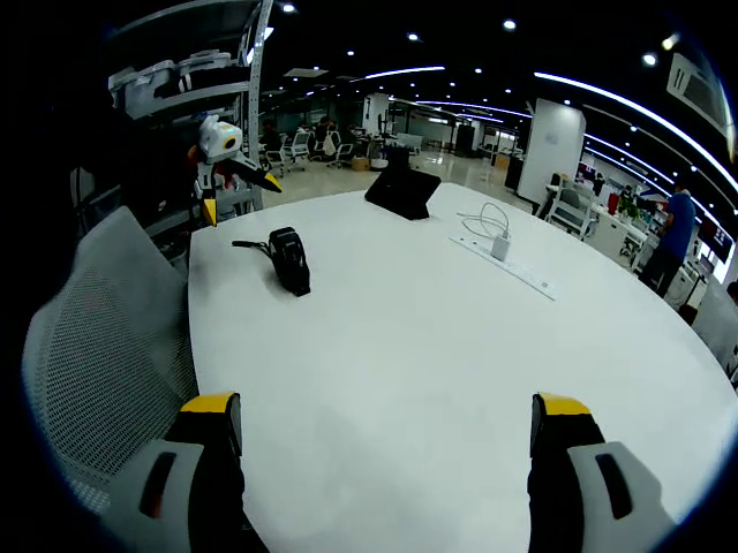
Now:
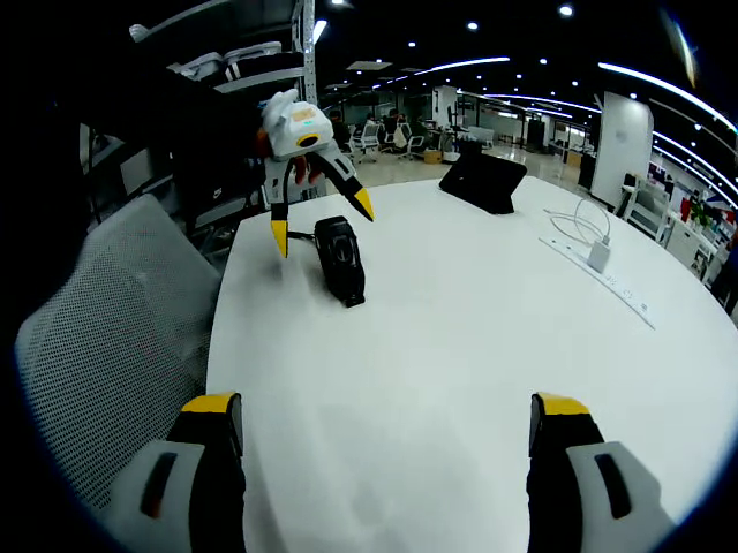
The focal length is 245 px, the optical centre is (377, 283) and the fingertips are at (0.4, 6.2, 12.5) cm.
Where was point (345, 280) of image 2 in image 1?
[295, 276]
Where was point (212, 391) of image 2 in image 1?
[208, 391]
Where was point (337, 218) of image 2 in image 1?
[286, 228]
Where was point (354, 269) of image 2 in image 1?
[301, 267]
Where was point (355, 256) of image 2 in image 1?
[302, 257]
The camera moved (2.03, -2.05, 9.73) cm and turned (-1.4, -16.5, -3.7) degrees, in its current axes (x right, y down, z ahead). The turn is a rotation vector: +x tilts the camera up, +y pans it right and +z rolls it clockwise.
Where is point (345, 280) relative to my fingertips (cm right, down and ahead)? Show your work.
In image 1: (295, 276)
Lens distortion: too large to triangulate
Depth by eye ≈ 27.9 cm
Right of the camera = (x - centre x) · depth / focal length = (345 - 377) · 27.9 / 245 = -3.6 cm
Down from the camera = (y - centre y) · depth / focal length = (280 - 283) · 27.9 / 245 = -0.3 cm
From the fingertips = (right, down, depth) - fingertips = (-3.6, -0.3, 27.9) - (0.4, 6.2, 12.5) = (-4.0, -6.5, 15.4) cm
Is that point where the fingertips would close? no
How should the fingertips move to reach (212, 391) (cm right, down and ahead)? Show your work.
In image 1: (208, 391)
Lens distortion: too large to triangulate
Depth by eye ≈ 19.6 cm
Right of the camera ≈ -17.3 cm
Down from the camera ≈ 11.3 cm
From the fingertips = (right, down, depth) - fingertips = (-17.3, 11.3, 19.6) - (0.4, 6.2, 12.5) = (-17.7, 5.1, 7.1) cm
Is that point where the fingertips would close? no
